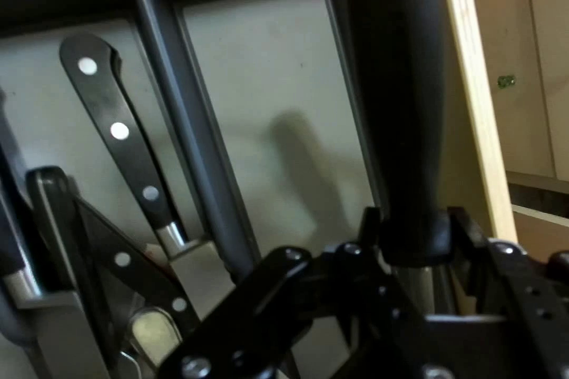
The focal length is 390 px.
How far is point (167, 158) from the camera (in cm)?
22.5
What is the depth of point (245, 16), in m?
0.23
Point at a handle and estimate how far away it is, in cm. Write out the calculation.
Position in the image: (90, 59)
Opposite edges: (77, 35), (177, 224)
Apparent size = √((177 − 77)² + (224 − 35)²) = 214 px
Physical size ≈ 10.5 cm
Distance from the camera = focal length × physical size / apparent size = 390 × 10.5 / 214 = 19.1 cm
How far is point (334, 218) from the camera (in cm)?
25.9
